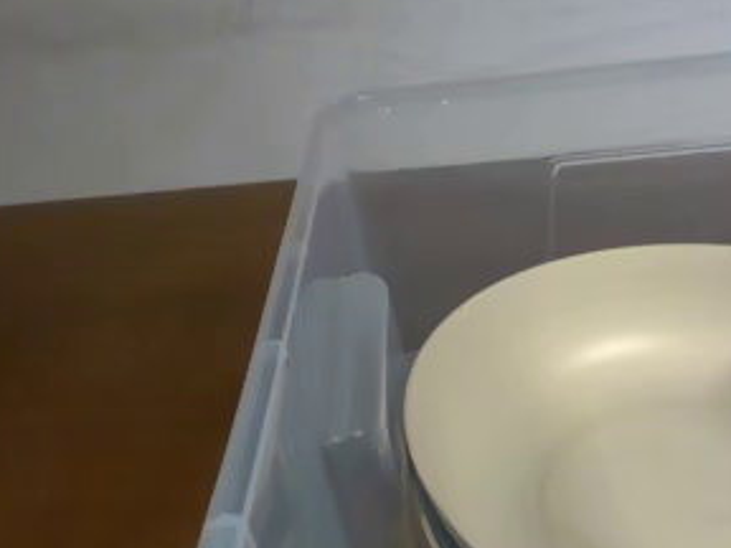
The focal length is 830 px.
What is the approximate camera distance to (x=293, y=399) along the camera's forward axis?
20.1 cm

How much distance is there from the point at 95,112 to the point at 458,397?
17.41 inches

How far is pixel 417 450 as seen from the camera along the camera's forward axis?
255 mm

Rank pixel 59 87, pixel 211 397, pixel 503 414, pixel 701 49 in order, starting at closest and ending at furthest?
pixel 503 414 < pixel 211 397 < pixel 701 49 < pixel 59 87

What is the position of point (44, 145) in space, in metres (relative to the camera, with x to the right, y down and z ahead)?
(-0.249, -0.099, 0.644)

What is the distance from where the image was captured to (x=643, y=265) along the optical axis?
33.2 cm

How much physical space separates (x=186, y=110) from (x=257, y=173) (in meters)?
0.071

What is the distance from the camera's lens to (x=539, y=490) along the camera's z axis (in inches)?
11.17

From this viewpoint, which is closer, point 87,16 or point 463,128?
point 463,128

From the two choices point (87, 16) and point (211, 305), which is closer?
point (211, 305)

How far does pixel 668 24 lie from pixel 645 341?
31.1 cm

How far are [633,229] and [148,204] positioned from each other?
1.288 ft

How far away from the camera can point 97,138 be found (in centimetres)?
63.6

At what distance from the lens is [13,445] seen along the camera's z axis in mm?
399

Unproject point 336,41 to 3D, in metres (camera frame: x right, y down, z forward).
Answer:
(-0.020, -0.163, 0.581)

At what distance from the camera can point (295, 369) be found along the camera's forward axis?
20.6 centimetres

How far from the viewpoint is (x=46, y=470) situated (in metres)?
0.378

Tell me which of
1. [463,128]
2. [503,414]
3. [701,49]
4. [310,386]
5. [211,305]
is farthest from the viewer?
[701,49]

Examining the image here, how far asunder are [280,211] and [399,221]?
22.8 cm

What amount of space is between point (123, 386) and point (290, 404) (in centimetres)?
25.7

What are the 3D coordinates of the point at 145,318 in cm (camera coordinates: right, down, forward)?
(-12.9, 2.6, 48.7)

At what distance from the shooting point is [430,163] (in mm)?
362

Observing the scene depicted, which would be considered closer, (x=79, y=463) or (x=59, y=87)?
(x=79, y=463)
